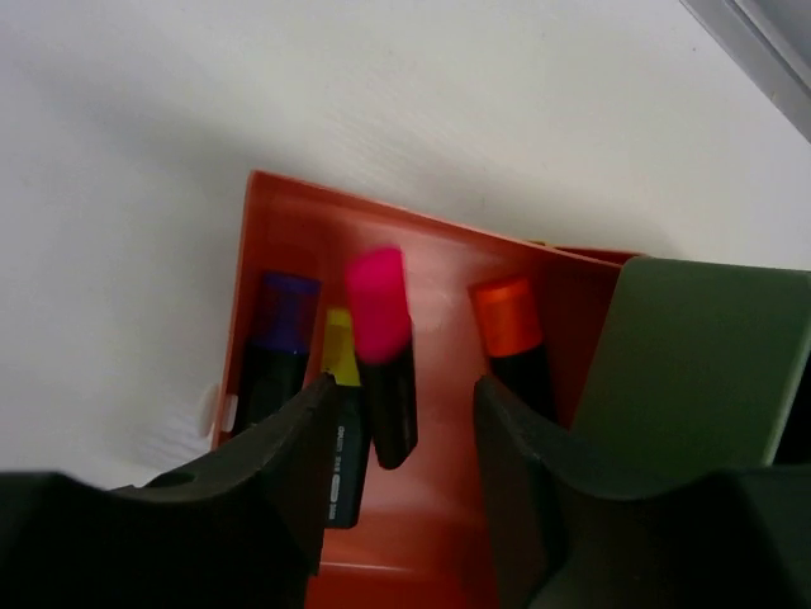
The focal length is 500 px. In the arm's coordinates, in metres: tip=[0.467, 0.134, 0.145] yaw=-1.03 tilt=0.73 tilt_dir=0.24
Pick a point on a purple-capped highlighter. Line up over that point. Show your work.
Purple-capped highlighter: pixel (276, 349)
Going straight down, the gripper lands at: (368, 339)
Offset right in the image ≈ -0.036 m
Offset up in the image ≈ -0.005 m
Image right, in the arm's axes = (cos(yaw), sin(yaw)) = (cos(-1.03), sin(-1.03)) = (0.515, -0.857)
Image up, in the arm's axes = (-sin(yaw), cos(yaw)) = (0.857, 0.515)
Move = offset right × image right + offset up × image up = -0.036 × (0.515, -0.857) + (-0.005) × (0.857, 0.515) = (-0.023, 0.028) m
New position = tip + move = (0.467, 0.134) + (-0.023, 0.028) = (0.444, 0.162) m
Distance to move = √((-0.023)² + 0.028²) = 0.036 m
Already lined up (within 0.02 m)? 0.036 ≥ 0.02, so no
